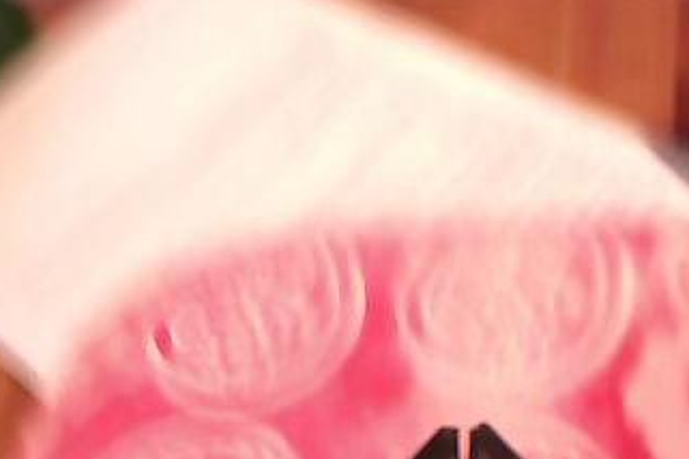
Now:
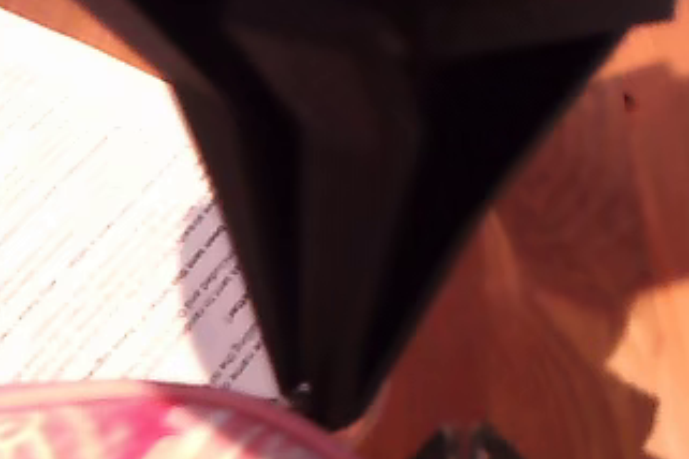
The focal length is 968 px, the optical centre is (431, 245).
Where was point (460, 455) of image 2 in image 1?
on the gripper
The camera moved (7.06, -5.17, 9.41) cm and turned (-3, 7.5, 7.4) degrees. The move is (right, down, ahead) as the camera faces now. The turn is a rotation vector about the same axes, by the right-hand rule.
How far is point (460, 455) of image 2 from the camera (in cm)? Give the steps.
Same point in image 1: it moves with the camera, so can't triangulate
Depth ≈ 12.1 cm
